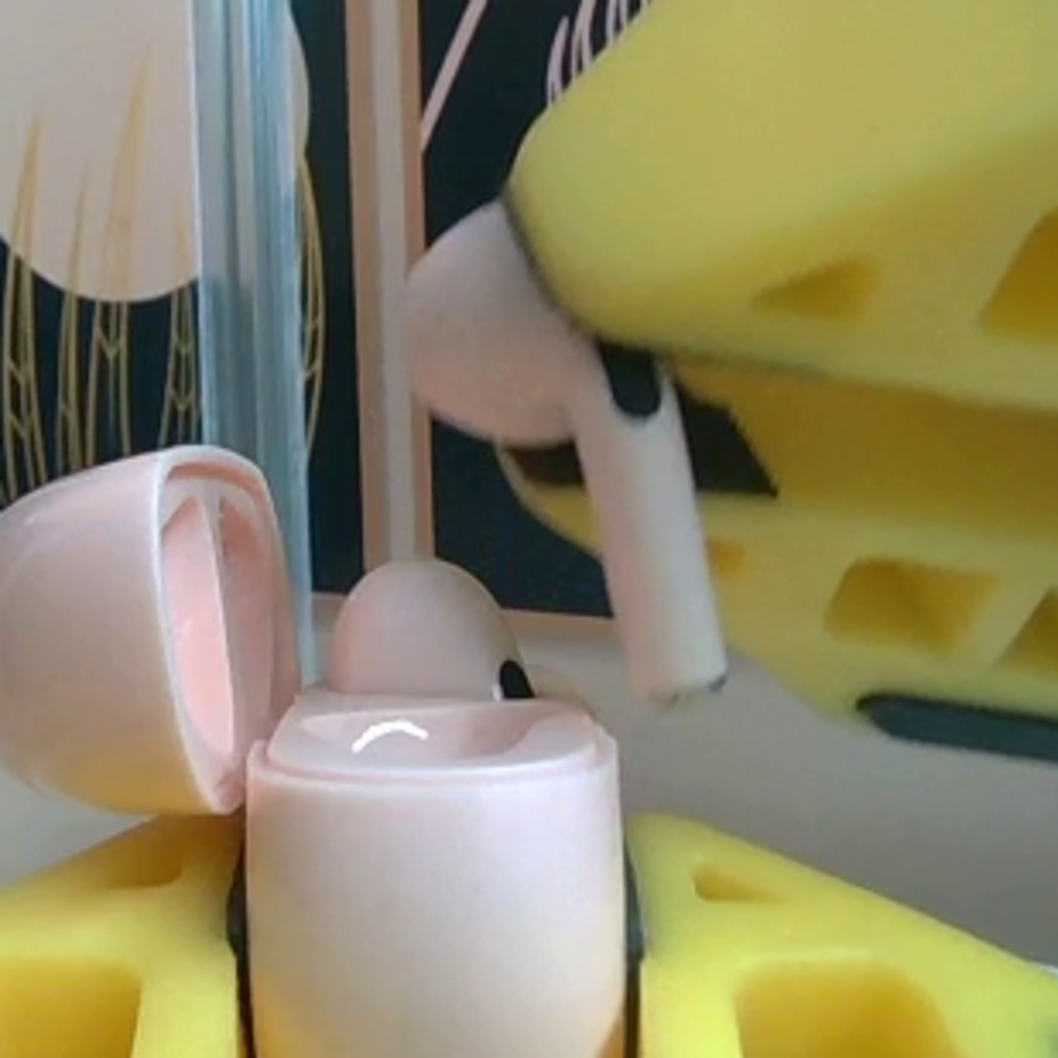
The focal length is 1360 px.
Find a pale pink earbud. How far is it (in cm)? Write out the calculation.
Position in the image: (518, 357)
Endpoints: (431, 247), (721, 624)
Apparent span = √((721 - 431)² + (624 - 247)²) = 476 px
True span ≈ 2.9 cm
Distance = focal length · true span / apparent span = 1360 · 2.9 / 476 = 8.3 cm
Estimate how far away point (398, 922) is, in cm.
6.7
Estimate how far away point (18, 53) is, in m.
0.609
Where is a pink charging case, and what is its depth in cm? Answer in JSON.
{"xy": [433, 915], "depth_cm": 6.7}
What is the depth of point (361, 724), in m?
0.079
